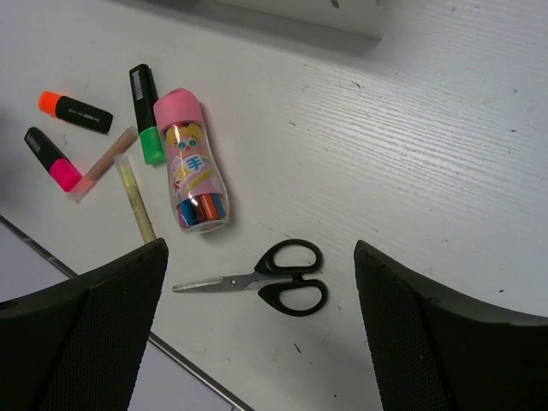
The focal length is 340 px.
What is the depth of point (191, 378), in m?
0.323
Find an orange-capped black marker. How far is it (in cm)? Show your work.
Position in the image: (63, 107)
Opposite edges: (71, 123), (79, 101)
Size in the image = sqrt((79 - 71)^2 + (123 - 101)^2) = 23 px
True size ≈ 2.7 cm
Distance = focal length * true size / size in the image = 340 * 2.7 / 23 = 39.9 cm
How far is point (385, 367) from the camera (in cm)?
10.9
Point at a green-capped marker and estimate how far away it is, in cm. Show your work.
Position in the image: (143, 89)
Opposite edges: (139, 64), (156, 164)
Size in the image = sqrt((156 - 139)^2 + (164 - 64)^2) = 101 px
True size ≈ 10.8 cm
Distance = focal length * true size / size in the image = 340 * 10.8 / 101 = 36.4 cm
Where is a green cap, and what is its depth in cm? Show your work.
Position in the image: (151, 141)
Opposite edges: (148, 128), (156, 164)
Size in the image = sqrt((156 - 148)^2 + (164 - 128)^2) = 37 px
True size ≈ 3.6 cm
Distance = focal length * true size / size in the image = 340 * 3.6 / 37 = 33.1 cm
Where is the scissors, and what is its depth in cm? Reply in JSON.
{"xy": [267, 271], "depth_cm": 29.1}
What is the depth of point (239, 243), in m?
0.308
